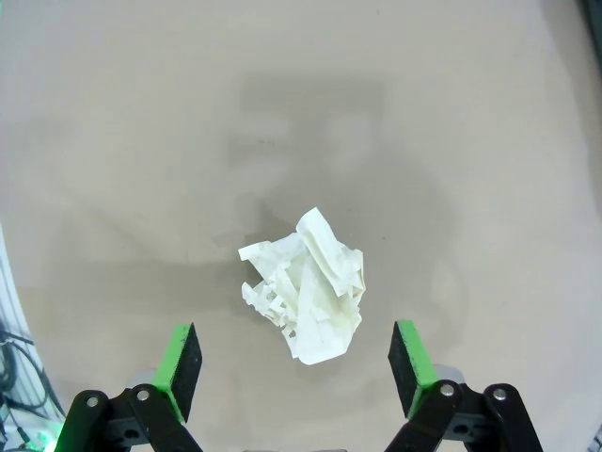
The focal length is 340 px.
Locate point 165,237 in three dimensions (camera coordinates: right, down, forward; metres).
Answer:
(-0.081, 0.002, 0.191)

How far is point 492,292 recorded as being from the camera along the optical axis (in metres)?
0.203

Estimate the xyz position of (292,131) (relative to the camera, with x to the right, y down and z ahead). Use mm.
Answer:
(-5, -55, 178)

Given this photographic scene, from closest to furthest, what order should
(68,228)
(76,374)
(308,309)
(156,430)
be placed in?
(156,430), (308,309), (68,228), (76,374)

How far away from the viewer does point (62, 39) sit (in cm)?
15.8

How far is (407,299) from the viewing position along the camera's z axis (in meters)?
0.202

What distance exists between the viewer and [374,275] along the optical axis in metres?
0.198

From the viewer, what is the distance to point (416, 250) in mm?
195

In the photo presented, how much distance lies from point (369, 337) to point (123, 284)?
16.1cm

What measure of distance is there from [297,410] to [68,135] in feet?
0.791

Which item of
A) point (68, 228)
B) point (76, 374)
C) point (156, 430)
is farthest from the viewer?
point (76, 374)

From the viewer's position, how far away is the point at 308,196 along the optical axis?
0.187 meters

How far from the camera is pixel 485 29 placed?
0.163 metres

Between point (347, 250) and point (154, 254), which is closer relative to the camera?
point (347, 250)

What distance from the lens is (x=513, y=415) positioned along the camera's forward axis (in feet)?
0.240

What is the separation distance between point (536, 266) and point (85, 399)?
0.261 m

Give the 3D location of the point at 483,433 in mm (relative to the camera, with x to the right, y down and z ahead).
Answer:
(55, 61, 81)

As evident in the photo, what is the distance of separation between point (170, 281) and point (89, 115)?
115 mm

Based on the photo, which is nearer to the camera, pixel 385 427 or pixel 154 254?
pixel 154 254

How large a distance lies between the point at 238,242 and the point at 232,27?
0.123 meters

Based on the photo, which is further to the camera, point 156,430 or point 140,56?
point 140,56

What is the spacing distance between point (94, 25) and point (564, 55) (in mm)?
316

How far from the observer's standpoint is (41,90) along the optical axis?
6.51 inches
